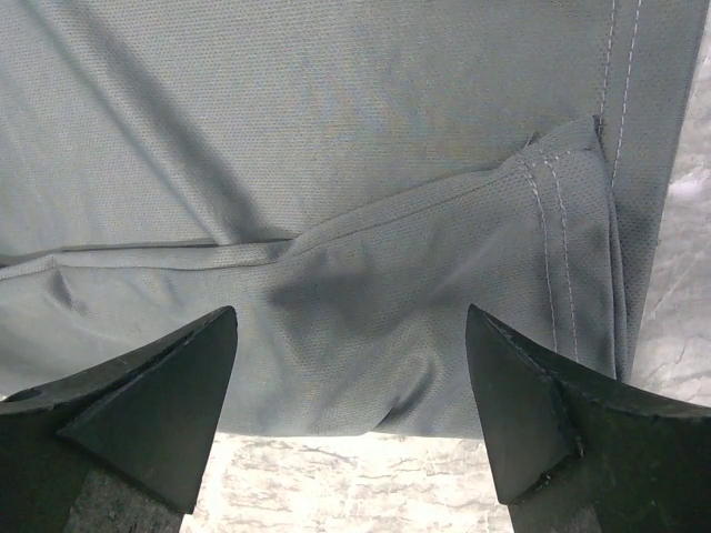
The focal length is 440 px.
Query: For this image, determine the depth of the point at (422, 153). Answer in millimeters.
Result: 151 millimeters
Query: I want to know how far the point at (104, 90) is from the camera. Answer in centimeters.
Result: 17.4 centimeters
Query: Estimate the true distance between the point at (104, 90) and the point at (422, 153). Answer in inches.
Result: 5.2 inches
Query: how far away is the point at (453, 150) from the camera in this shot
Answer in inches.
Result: 5.8 inches
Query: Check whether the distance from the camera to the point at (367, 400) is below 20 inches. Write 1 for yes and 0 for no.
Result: 1
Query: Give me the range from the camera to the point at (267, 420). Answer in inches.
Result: 7.9 inches
